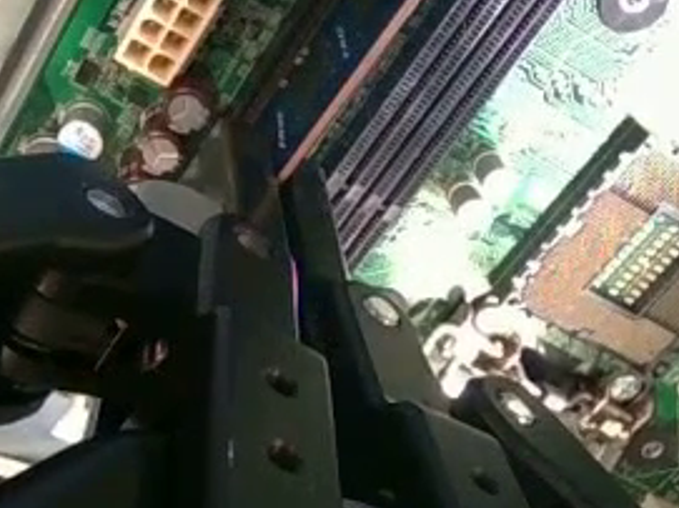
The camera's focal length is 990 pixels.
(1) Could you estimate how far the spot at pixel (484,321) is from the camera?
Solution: About 201 mm
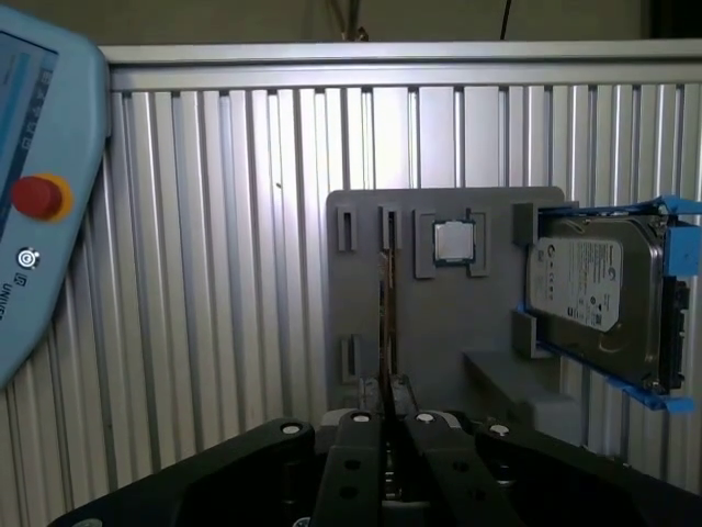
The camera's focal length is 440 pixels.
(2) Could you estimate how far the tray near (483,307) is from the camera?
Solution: About 377 mm
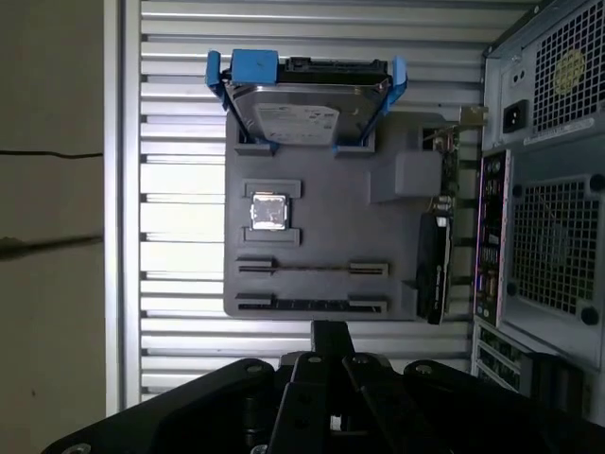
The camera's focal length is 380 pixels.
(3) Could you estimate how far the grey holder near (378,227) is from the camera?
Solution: About 370 mm
